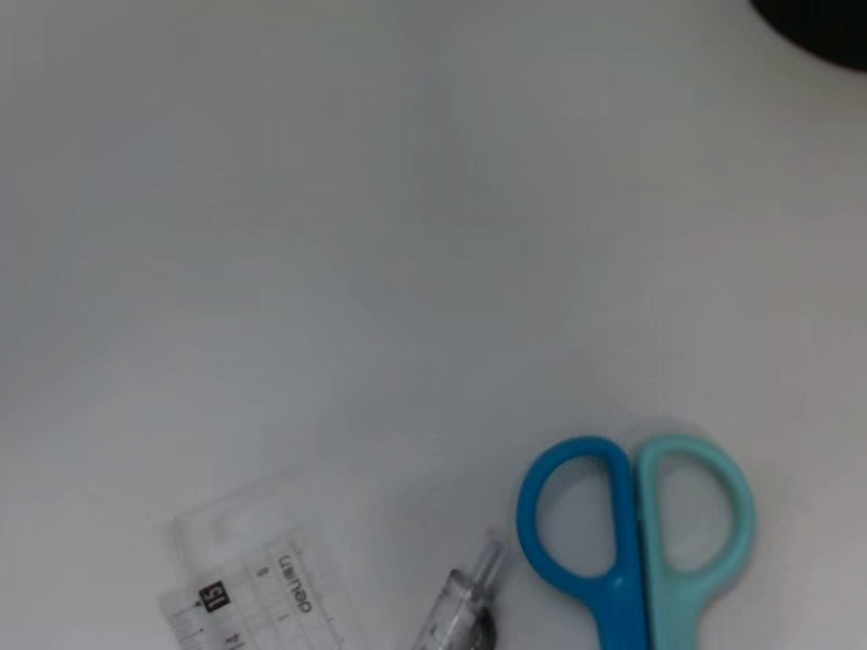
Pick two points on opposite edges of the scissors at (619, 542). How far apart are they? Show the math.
Physical size ≈ 5.2 cm
Edge pixels: (520, 542), (752, 542)
Apparent size = 752 - 520 = 232 px
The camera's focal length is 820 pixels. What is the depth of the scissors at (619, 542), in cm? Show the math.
Depth = focal length · physical size / apparent size = 820 · 5.2 / 232 = 18.4 cm
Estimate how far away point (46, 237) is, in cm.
20.0
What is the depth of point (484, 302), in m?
0.20
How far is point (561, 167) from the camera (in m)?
0.20
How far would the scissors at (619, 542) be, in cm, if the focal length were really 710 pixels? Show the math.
Depth = focal length · physical size / apparent size = 710 · 5.2 / 232 = 15.9 cm
